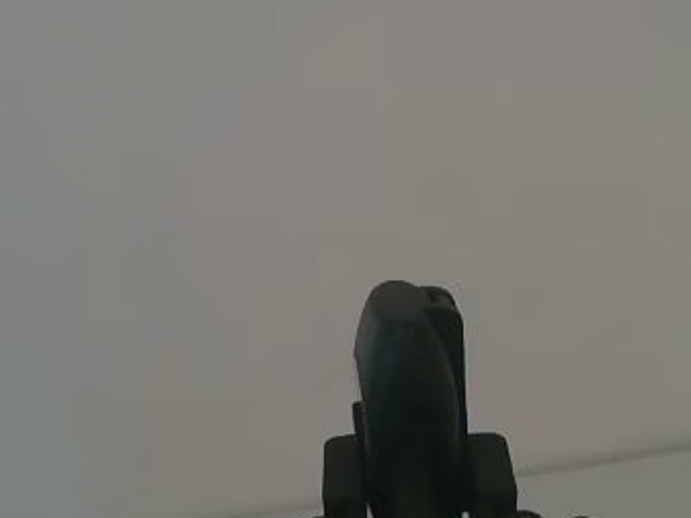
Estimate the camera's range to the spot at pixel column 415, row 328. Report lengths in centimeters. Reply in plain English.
In camera coordinates, the spot at pixel column 415, row 328 has a depth of 14.7 centimeters.
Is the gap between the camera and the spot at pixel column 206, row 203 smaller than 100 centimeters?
yes
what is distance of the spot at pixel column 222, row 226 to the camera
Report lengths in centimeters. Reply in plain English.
Measured from the camera, the spot at pixel column 222, row 226 is 55.8 centimeters away.
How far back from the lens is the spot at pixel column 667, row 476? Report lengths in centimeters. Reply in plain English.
Looking through the camera, the spot at pixel column 667, row 476 is about 48.7 centimeters away.
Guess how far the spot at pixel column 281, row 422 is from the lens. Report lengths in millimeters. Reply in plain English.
The spot at pixel column 281, row 422 lies at roughly 628 millimeters from the camera.
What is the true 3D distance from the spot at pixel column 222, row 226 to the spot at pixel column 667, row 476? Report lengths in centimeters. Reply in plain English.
Measured point to point, the spot at pixel column 222, row 226 and the spot at pixel column 667, row 476 are 33.4 centimeters apart.
